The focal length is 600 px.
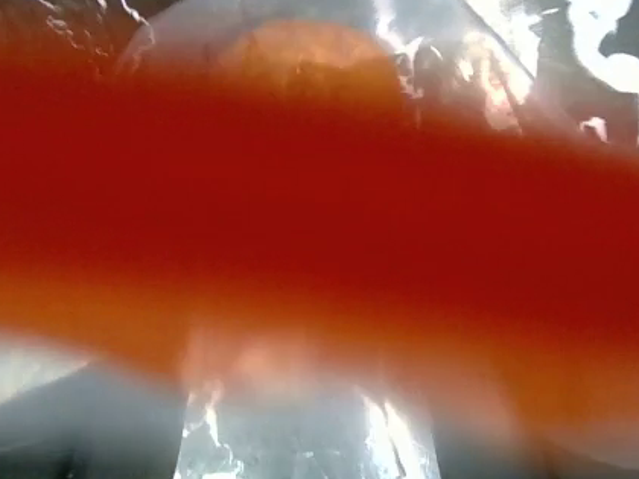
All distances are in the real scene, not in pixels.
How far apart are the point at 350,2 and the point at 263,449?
165 mm

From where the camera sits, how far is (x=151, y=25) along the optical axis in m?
0.173

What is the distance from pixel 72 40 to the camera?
0.169 meters

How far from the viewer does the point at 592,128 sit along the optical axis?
0.217 metres

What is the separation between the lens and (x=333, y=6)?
0.182 m

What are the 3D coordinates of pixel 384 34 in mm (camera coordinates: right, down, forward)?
(20, -64, 188)

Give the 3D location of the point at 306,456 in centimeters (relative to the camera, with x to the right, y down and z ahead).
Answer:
(-0.5, 8.8, 23.6)

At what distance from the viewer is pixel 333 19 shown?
7.20 inches

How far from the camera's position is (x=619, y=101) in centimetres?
21.5

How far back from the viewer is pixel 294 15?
0.590 ft

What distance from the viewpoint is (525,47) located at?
0.658 feet

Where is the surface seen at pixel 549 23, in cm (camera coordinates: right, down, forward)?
(7.7, -7.2, 20.0)

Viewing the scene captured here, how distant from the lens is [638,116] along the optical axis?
219mm
